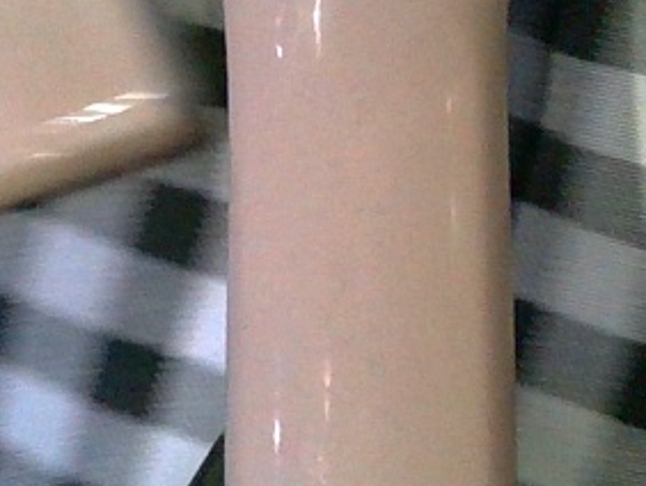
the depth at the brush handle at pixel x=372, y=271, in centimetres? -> I'd estimate 7 centimetres.
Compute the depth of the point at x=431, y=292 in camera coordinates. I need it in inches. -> About 3 inches.
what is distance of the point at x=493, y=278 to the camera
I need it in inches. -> It's about 3 inches away.
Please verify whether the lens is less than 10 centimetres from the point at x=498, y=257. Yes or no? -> yes
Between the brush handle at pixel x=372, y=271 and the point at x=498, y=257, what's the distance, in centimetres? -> That's roughly 1 centimetre.
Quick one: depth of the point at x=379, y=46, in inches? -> Depth: 3 inches.
